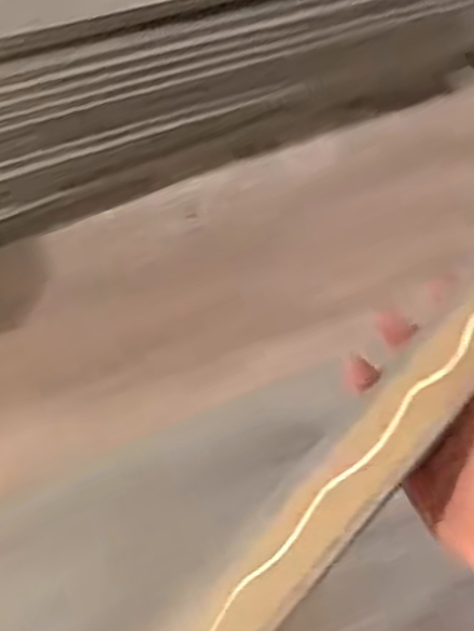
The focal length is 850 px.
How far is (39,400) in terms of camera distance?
670mm

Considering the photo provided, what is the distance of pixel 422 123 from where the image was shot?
0.795m

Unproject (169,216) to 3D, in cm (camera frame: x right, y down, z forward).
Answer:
(-5.9, -8.6, 72.5)

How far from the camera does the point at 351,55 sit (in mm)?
753

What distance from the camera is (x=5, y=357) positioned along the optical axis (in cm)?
67.2

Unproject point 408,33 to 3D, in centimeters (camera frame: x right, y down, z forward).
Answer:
(15.3, -25.5, 76.7)

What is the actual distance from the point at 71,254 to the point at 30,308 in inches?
2.36

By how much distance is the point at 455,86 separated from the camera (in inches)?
32.59

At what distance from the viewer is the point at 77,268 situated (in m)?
0.706

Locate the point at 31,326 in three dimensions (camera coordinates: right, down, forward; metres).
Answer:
(-0.169, 0.009, 0.685)

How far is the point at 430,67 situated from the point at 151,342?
0.372 metres

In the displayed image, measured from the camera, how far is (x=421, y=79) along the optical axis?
806 mm

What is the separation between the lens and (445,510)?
19.20 inches

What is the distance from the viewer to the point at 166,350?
2.284 feet

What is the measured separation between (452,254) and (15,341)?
1.165 feet

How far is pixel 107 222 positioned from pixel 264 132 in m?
0.162
